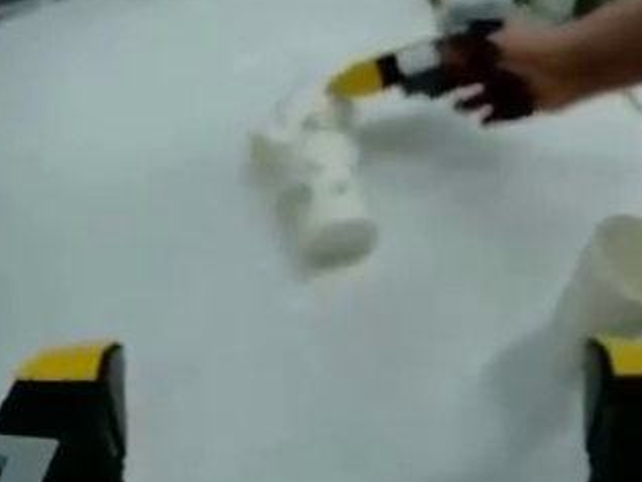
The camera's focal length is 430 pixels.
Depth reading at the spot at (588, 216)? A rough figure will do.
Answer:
14in.
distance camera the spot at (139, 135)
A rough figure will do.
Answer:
17in.
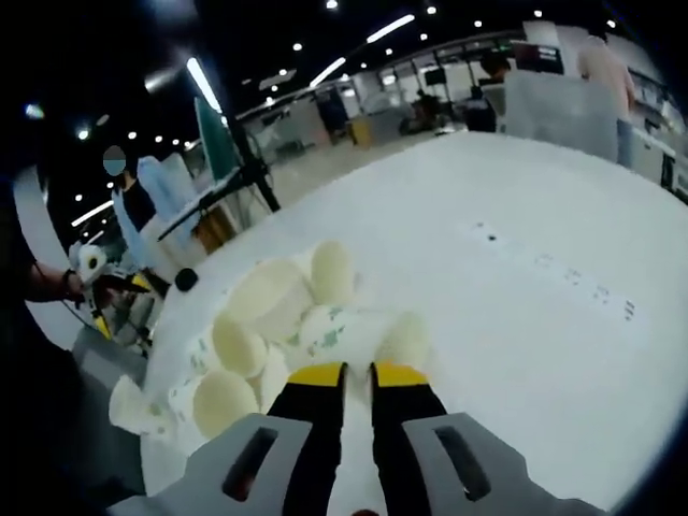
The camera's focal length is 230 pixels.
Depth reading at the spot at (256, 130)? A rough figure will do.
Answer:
183in.
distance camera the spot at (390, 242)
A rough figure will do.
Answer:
12in.
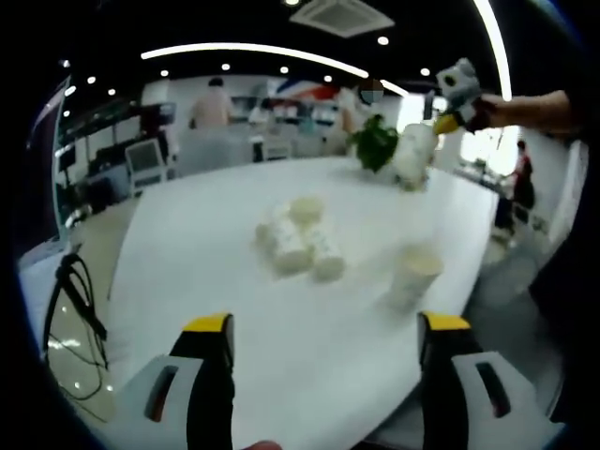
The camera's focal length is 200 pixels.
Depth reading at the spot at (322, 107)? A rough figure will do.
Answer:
190in.
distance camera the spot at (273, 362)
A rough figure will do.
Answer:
8in.
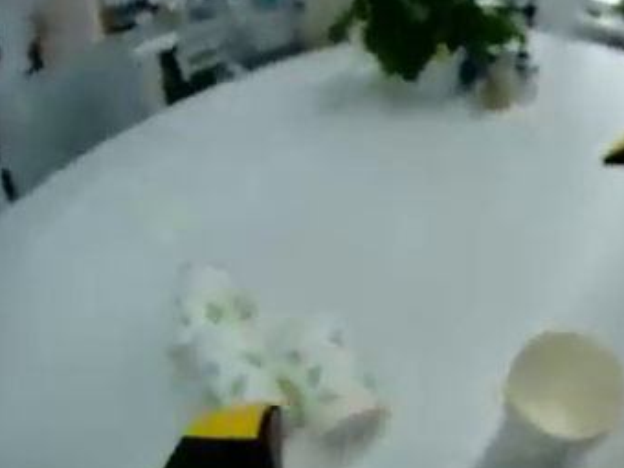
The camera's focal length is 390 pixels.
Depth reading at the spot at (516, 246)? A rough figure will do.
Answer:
15in.
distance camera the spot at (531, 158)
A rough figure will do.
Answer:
21in.
